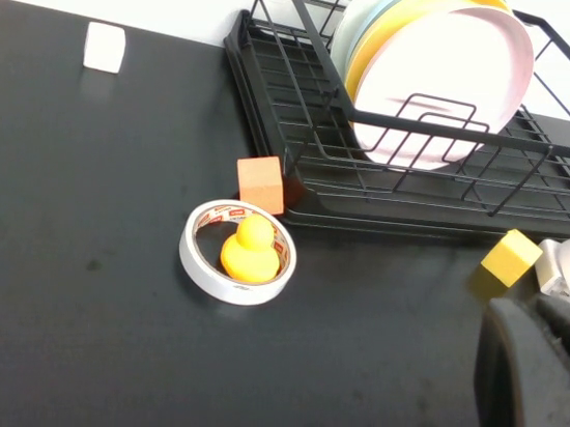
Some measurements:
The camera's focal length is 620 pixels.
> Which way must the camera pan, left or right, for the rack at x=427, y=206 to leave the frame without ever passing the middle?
Left
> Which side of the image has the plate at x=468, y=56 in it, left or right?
Right
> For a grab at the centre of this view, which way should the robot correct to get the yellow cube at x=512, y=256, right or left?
Right
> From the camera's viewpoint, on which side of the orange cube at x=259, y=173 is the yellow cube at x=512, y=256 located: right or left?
Right
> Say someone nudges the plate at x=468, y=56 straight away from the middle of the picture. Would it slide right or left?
Right
